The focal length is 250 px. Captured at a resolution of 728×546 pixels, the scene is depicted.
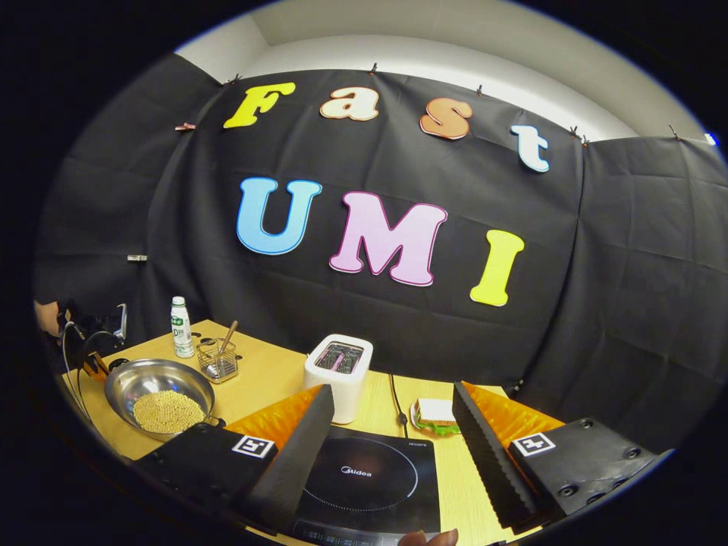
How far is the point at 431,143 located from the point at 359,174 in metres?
0.338

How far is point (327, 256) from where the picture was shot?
0.870 metres

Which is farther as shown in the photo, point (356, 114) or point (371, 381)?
point (356, 114)

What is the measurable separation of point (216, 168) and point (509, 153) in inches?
50.95

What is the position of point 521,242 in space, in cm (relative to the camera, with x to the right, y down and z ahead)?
(62.2, -14.5, 82.3)

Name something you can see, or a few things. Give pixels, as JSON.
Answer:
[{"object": "cooktop", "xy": [368, 474]}]

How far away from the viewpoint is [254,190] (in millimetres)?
852

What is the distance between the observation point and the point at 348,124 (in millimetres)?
851

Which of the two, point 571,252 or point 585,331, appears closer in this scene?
point 585,331

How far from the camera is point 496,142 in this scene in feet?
2.725

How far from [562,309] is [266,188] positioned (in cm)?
135.5

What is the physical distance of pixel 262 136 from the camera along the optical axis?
0.829 meters

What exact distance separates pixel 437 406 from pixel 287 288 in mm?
676

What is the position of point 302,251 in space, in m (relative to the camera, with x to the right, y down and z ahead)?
(-0.227, -0.089, 0.873)

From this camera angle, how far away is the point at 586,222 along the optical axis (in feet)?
2.517

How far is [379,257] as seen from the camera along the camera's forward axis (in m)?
0.857

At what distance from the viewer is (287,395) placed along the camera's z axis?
538 millimetres

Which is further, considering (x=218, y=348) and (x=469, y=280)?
(x=469, y=280)
